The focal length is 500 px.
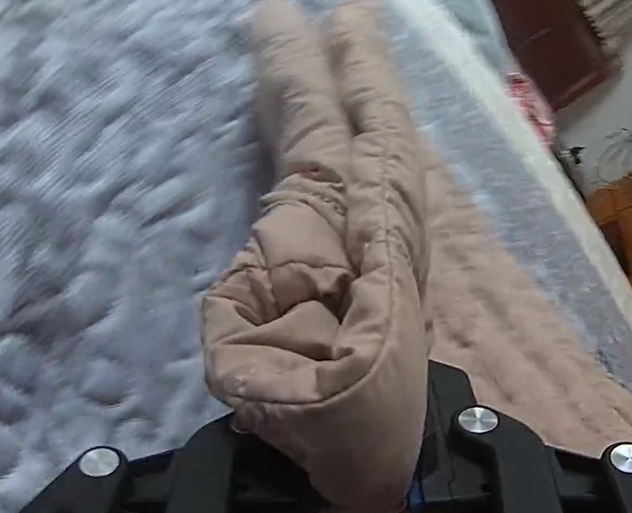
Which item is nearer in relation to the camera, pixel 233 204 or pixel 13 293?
pixel 13 293

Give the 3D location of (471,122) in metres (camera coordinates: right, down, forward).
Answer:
(0.174, -0.149, 0.525)

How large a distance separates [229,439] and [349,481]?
21 millimetres

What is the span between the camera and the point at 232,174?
0.772ft

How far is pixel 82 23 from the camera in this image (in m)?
0.196

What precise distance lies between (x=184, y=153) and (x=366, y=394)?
176 mm

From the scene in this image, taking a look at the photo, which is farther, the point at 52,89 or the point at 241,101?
the point at 241,101

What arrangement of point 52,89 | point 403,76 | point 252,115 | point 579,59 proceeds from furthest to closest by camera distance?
point 579,59 → point 403,76 → point 252,115 → point 52,89

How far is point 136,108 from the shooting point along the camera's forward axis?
0.678ft

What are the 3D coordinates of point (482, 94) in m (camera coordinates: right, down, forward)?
(0.222, -0.216, 0.614)

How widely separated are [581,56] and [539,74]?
0.271 meters

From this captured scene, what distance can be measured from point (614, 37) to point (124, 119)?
2.828m

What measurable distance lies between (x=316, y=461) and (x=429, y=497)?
18 millimetres

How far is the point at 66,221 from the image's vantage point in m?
0.166

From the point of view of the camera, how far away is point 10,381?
133 mm

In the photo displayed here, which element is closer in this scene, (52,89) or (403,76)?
(52,89)

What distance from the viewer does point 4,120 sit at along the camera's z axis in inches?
6.18

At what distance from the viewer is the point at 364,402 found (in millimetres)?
70

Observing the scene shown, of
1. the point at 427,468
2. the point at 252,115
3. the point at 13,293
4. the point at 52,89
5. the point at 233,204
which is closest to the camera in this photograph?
the point at 427,468

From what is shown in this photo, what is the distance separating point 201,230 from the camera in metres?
0.210

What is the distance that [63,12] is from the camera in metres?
0.190

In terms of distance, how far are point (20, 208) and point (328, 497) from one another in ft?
0.469

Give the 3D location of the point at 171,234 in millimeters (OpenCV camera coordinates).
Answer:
(-59, -8, 198)
